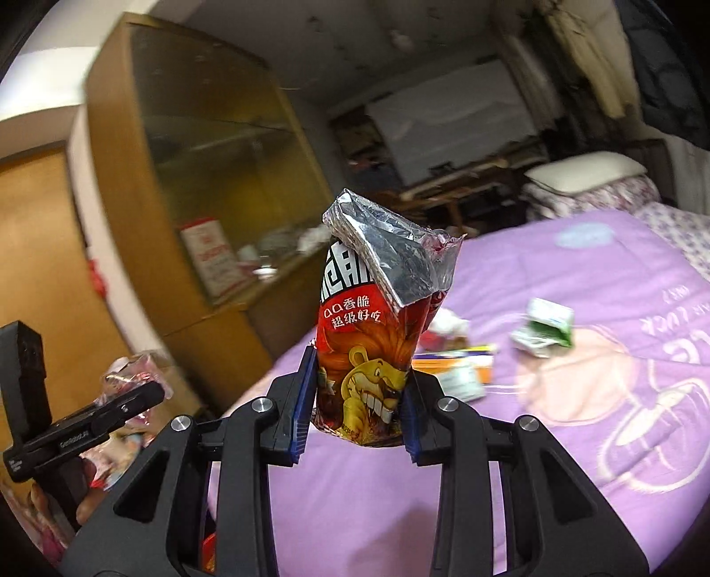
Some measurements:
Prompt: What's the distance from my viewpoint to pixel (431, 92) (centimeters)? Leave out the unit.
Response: 271.5

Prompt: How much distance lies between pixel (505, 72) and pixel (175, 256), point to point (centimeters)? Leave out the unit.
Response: 382.8

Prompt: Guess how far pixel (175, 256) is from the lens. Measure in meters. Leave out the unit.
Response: 0.622

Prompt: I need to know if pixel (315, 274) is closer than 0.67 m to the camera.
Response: no

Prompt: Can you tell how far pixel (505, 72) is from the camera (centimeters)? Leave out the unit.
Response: 223.9

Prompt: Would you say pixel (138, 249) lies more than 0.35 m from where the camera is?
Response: yes

